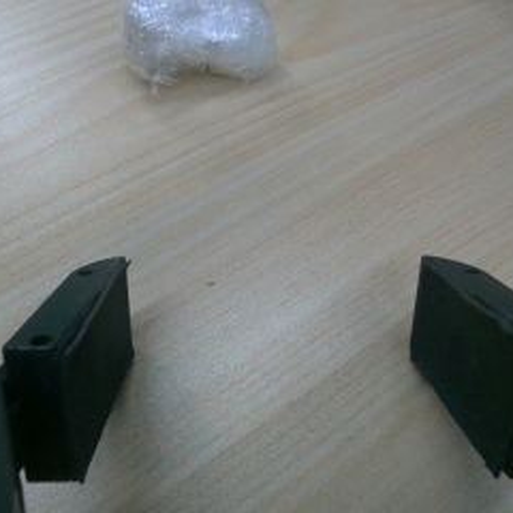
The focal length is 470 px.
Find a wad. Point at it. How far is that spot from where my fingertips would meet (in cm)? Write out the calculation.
Where the fingertips would meet: pixel (277, 287), depth ~ 11.4 cm
Wad: pixel (199, 39), depth ~ 13.8 cm
Ahead = object depth - fingertip depth = 13.8 - 11.4 = 2.4 cm
Right of the fingertips ~ -2.1 cm
Down from the fingertips ~ -7.2 cm
Total distance = sqrt(ahead**2 + right**2 + down**2) = sqrt(2.4**2 + (-2.1)**2 + (-7.2)**2) = 7.9 cm
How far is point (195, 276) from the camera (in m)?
0.12
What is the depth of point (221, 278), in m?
0.12
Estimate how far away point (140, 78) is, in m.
0.15
